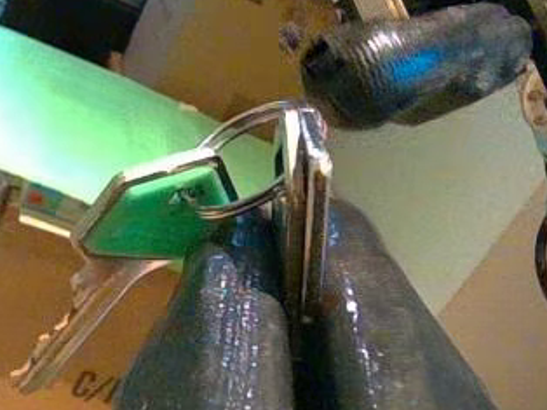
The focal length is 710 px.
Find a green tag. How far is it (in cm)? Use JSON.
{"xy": [143, 218], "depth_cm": 10.0}
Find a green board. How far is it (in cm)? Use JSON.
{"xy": [53, 121], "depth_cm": 88.7}
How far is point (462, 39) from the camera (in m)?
0.128
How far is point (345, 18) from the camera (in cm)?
17.7
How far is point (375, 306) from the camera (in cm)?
6.9
